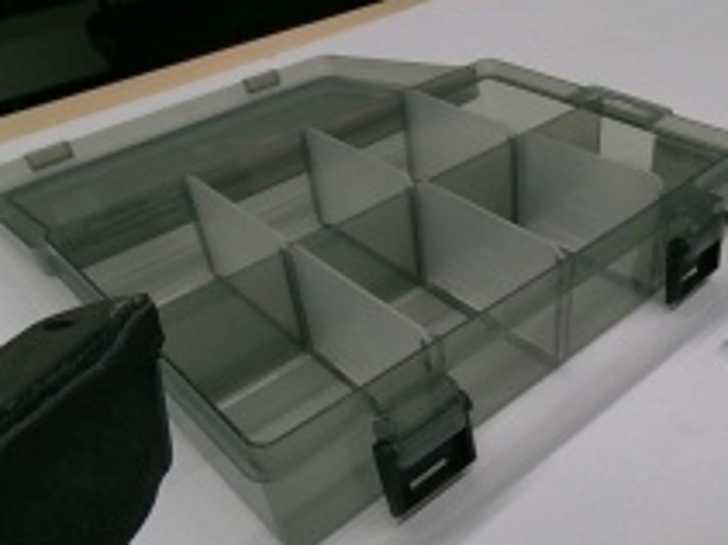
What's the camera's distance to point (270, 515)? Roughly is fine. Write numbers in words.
seventeen centimetres
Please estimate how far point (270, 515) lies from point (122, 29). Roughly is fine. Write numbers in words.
one hundred twenty-nine centimetres
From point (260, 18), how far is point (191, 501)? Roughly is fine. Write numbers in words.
one hundred twenty-three centimetres
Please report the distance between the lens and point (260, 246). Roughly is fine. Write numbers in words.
twenty-four centimetres
